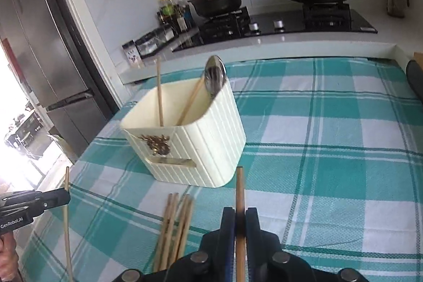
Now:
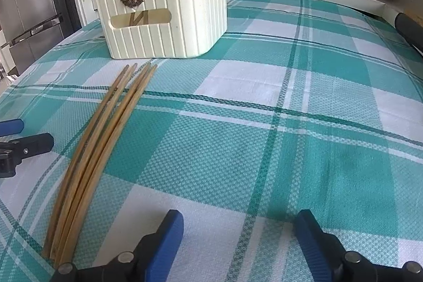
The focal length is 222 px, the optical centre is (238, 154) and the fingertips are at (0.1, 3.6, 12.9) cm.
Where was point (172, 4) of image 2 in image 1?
[194, 157]
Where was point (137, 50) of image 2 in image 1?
[174, 178]
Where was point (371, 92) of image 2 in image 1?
[363, 208]
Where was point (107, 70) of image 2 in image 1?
[155, 194]
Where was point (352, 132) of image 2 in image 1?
[333, 260]
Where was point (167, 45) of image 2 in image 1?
[198, 179]
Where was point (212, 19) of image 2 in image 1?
[229, 145]
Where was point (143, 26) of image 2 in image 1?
[175, 165]
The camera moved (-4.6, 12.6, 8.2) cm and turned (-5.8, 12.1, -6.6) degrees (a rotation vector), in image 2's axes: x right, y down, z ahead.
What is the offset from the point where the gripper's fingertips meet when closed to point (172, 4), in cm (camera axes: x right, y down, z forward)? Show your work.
Same point in image 1: (194, 157)
Lens distortion: too large to triangulate
Estimated depth: about 19.0 cm
Right of the camera: about -7.1 cm
Down from the camera: about -16.1 cm
From the fingertips = (right, down, depth) - fingertips = (-7.1, -16.1, 19.0) - (0.1, 3.6, 12.9) = (-7.2, -19.7, 6.1) cm
Between the fingers? no
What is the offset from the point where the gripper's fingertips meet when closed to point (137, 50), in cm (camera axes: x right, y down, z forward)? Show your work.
Same point in image 1: (174, 178)
Lens distortion: too large to triangulate
Estimated depth: about 24.5 cm
Right of the camera: about -13.1 cm
Down from the camera: about -13.6 cm
From the fingertips = (right, down, depth) - fingertips = (-13.1, -13.6, 24.5) - (0.1, 3.6, 12.9) = (-13.2, -17.2, 11.6) cm
Between the fingers? no
